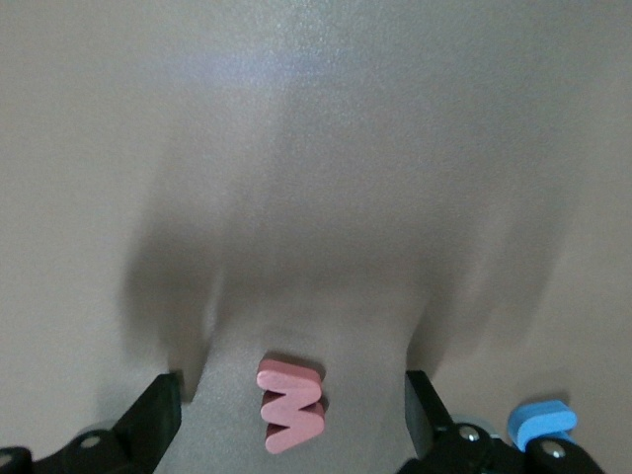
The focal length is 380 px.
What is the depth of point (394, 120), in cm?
13.3
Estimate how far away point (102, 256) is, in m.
0.139
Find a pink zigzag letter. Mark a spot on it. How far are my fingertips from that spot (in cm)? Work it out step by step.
Where the fingertips would meet: at (292, 377), depth ≈ 16.4 cm
Pink zigzag letter: at (294, 389), depth ≈ 14.2 cm
Forward = object depth − fingertip depth = 14.2 − 16.4 = -2.2 cm
Right of the fingertips ≈ 0.2 cm
Down from the fingertips ≈ -0.3 cm
Distance = √(forward² + right² + down²) = √((-2.2)² + 0.2² + (-0.3)²) = 2.2 cm
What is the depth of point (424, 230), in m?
0.140
